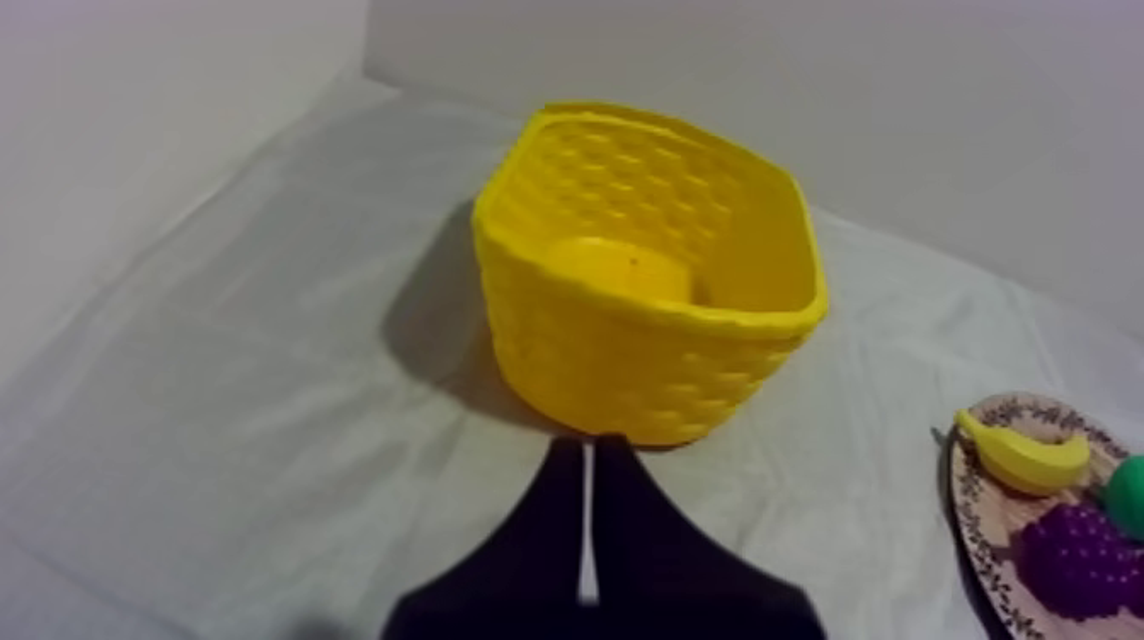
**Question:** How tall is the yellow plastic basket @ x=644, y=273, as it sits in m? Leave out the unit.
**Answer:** 0.112

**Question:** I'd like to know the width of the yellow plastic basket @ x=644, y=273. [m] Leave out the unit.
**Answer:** 0.178

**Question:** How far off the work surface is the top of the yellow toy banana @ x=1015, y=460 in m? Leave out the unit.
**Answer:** 0.040

